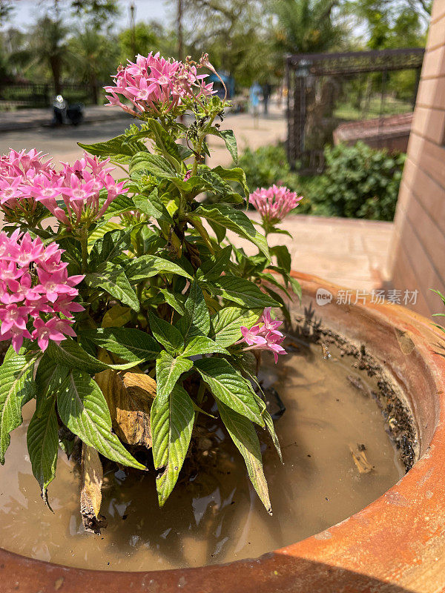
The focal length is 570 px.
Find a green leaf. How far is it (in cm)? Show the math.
Pixel: (170, 438)
Edges: (162, 505), (176, 385)
Apparent size = √((176 - 162)² + (505 - 385)²) = 121 px
Real size ≈ 7.5 cm
Depth = focal length · real size / apparent size = 570 · 7.5 / 121 = 35.3 cm
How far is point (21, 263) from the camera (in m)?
0.327
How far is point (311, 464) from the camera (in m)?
0.429
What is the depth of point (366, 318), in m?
0.484
